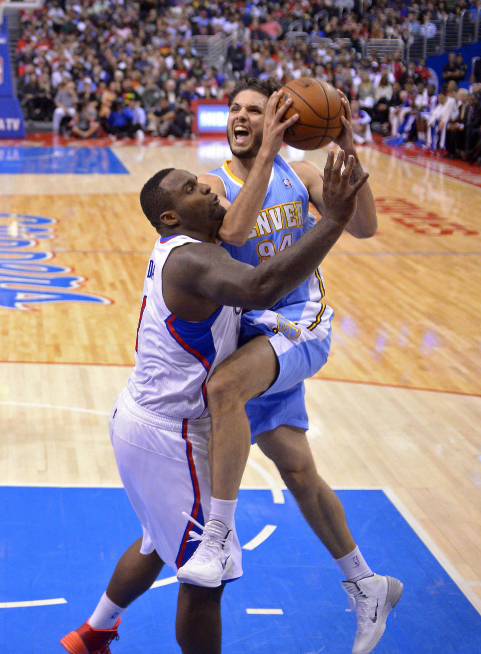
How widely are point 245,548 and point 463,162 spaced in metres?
15.1

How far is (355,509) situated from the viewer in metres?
4.33

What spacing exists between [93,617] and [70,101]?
1892cm

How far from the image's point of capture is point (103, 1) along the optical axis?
24984 mm

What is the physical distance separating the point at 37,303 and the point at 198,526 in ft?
18.2

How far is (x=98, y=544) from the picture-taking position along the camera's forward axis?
3945 mm

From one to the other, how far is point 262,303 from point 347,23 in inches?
1020

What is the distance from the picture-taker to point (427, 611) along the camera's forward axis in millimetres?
3510

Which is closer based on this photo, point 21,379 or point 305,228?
point 305,228

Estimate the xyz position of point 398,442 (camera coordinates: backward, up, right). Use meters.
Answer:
(-5.10, -0.74, 1.02)

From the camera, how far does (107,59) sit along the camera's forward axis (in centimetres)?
2188

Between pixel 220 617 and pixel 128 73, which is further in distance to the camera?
pixel 128 73

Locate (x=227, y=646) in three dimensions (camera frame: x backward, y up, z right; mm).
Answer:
(-3254, -1314, -54)

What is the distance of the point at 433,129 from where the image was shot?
19.4 metres

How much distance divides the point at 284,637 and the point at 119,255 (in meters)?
6.76

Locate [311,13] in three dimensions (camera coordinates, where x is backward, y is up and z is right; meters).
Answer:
(-26.70, 10.56, 2.40)

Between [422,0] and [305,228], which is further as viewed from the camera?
[422,0]

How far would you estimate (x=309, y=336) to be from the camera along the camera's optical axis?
10.2 ft

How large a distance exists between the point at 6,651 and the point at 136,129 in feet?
61.7

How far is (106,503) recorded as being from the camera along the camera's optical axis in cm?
434

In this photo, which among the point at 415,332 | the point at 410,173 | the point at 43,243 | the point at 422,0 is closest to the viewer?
the point at 415,332

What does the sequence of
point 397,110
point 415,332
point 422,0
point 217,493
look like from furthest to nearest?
point 422,0, point 397,110, point 415,332, point 217,493

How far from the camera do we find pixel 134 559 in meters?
3.06
